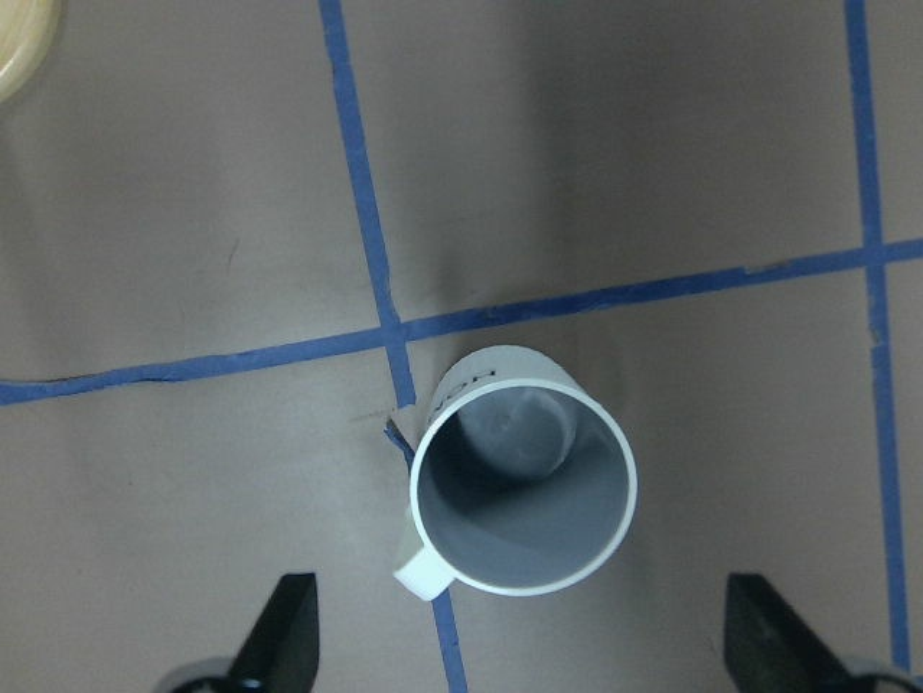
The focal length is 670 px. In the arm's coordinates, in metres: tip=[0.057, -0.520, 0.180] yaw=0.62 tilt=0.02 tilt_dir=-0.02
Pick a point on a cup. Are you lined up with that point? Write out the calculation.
Cup: at (524, 477)
Where the gripper would land: (488, 419)
Error right in the picture ≈ 0.018 m
Error up in the picture ≈ -0.031 m
Picture right, in the arm's axes = (cos(yaw), sin(yaw)) = (cos(0.62), sin(0.62)) = (0.814, 0.581)
Picture up, in the arm's axes = (-sin(yaw), cos(yaw)) = (-0.581, 0.814)
Move = error right · picture right + error up · picture up = 0.018 · (0.814, 0.581) + (-0.031) · (-0.581, 0.814) = (0.033, -0.015) m
New position = tip + move = (0.057, -0.520) + (0.033, -0.015) = (0.090, -0.535) m
Distance to move = √(0.033² + (-0.015)²) = 0.036 m
Lined up (within 0.02 m)? 0.036 ≥ 0.02, so no
